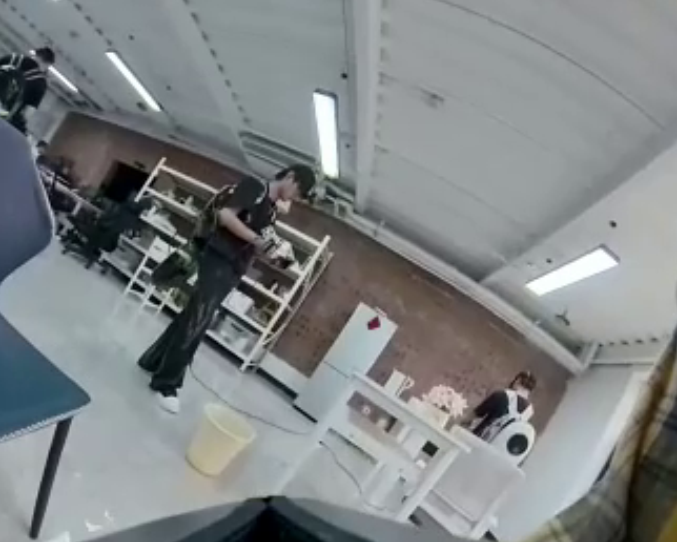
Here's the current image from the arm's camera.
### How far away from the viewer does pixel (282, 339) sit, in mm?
4204

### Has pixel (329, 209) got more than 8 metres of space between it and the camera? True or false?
False

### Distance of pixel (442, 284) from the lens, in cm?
443.3

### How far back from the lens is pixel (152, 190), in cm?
416.7

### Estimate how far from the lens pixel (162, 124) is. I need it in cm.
468.7

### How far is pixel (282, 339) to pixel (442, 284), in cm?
230.9

